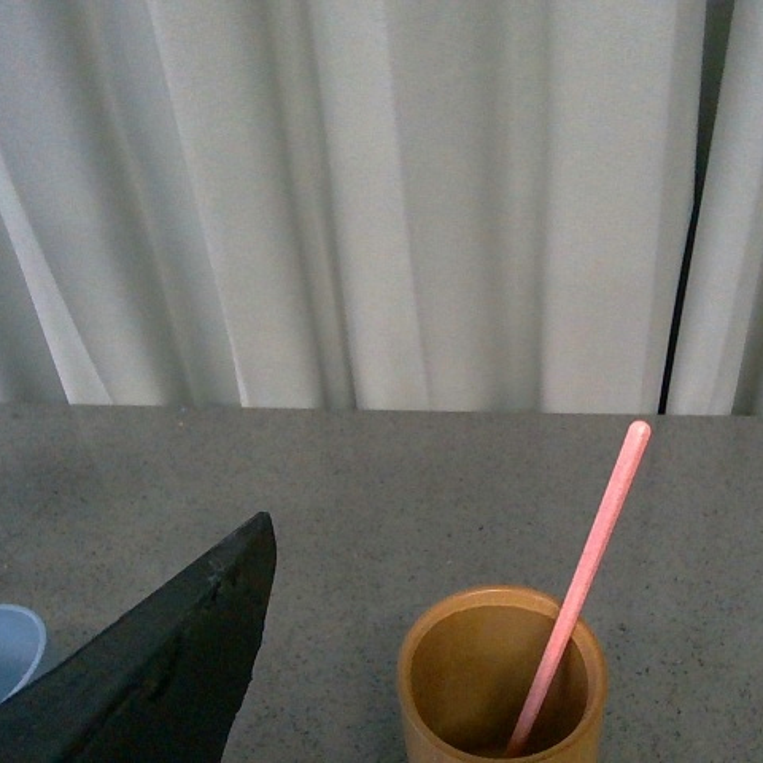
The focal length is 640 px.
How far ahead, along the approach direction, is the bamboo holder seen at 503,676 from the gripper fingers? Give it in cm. The gripper's remaining advance to be level with the bamboo holder seen at 503,676 is 11.6 centimetres.
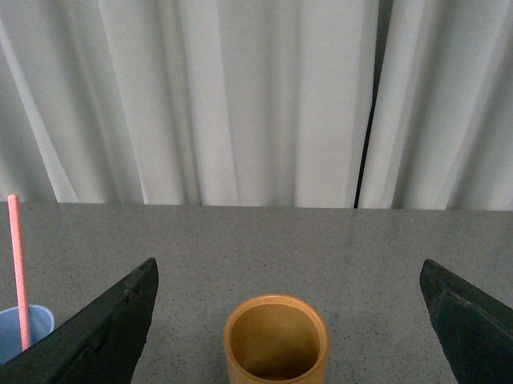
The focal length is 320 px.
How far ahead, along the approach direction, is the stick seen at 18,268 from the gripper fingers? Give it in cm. The gripper's remaining advance to be level with the stick seen at 18,268 is 14.3 centimetres.
